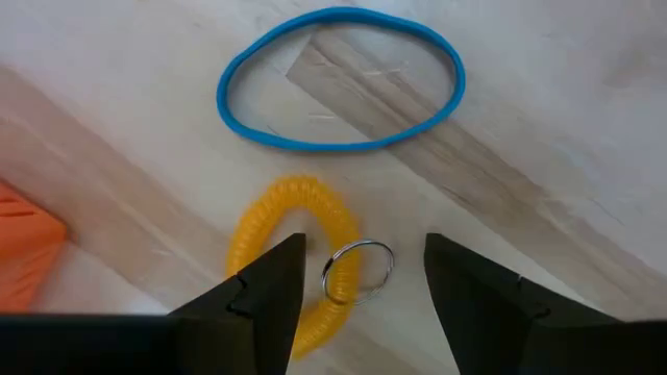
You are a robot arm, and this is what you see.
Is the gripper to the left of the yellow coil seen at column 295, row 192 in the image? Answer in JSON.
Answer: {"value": false}
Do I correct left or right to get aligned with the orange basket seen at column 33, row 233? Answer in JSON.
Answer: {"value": "left"}
